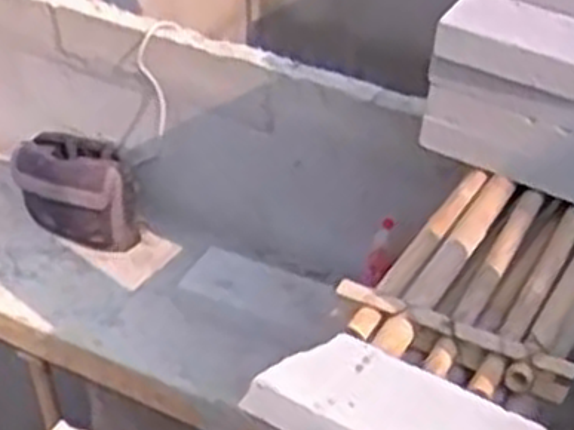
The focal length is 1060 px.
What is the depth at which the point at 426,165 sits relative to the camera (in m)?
2.64

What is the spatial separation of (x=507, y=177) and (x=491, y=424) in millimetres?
745

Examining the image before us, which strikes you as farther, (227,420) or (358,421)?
(227,420)

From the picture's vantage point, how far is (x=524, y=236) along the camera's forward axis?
2227mm

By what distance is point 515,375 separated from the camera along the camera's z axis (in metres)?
1.80

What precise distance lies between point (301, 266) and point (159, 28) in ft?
2.45

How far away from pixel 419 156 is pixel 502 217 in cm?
45.1

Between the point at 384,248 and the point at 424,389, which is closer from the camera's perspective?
the point at 424,389

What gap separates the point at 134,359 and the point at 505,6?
139.3 cm

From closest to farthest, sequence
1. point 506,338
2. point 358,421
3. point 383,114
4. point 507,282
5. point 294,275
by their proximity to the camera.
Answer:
point 358,421 → point 506,338 → point 507,282 → point 383,114 → point 294,275

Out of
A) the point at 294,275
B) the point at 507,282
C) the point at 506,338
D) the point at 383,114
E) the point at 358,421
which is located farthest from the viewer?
the point at 294,275

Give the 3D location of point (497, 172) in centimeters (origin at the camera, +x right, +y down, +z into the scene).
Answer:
(45.2, -9.1, 226.0)

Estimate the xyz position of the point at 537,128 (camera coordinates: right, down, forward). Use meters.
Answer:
(0.520, -0.180, 2.187)

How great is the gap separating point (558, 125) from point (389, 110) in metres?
0.59

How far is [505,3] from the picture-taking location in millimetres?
2248

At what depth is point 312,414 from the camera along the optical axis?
1637 millimetres

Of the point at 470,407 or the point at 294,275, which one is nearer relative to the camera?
the point at 470,407

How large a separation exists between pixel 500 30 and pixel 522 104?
158 millimetres

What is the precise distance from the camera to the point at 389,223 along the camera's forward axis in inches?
108.76

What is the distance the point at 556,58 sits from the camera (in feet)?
6.91

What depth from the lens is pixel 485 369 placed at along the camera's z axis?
6.020 feet

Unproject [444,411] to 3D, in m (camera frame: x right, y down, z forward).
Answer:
(0.252, 0.315, 1.669)

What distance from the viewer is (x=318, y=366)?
1707mm
